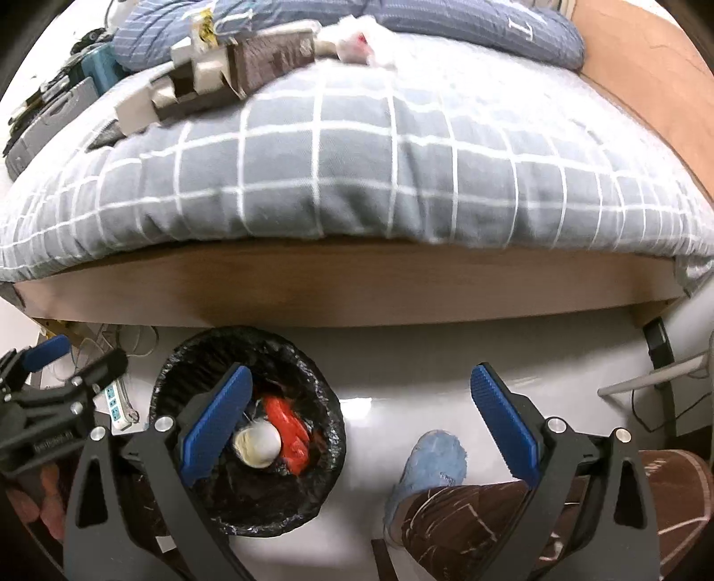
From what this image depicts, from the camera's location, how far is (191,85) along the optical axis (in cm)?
12.3

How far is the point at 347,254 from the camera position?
0.227 metres

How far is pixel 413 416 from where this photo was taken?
521 millimetres

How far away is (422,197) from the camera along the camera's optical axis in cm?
16.6

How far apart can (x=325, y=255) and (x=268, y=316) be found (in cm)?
14.5

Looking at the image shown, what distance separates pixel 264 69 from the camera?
0.145 m

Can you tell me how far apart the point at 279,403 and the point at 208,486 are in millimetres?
197

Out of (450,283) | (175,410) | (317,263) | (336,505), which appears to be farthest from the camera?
(336,505)

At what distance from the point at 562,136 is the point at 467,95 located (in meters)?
0.098

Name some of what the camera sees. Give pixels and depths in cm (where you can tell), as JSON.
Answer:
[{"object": "suitcase", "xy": [48, 116]}, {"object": "cup", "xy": [259, 442], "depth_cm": 38.1}, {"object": "yellow wrapper", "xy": [203, 22]}, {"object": "bin", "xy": [325, 410], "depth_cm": 30.5}, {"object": "brown carton", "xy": [267, 58]}, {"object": "white plastic bag", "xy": [366, 40]}]

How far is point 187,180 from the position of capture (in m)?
0.145

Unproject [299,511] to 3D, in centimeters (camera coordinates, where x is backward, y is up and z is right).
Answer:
(-23.7, -25.5, -7.5)

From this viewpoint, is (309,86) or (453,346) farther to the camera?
(453,346)

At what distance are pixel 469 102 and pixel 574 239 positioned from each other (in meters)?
0.151

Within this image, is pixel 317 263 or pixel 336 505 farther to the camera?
pixel 336 505

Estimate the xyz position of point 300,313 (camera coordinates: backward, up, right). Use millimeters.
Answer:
(-321, -26, -76)

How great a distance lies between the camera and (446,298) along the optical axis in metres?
0.307

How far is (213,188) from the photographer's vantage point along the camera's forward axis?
14.9 cm
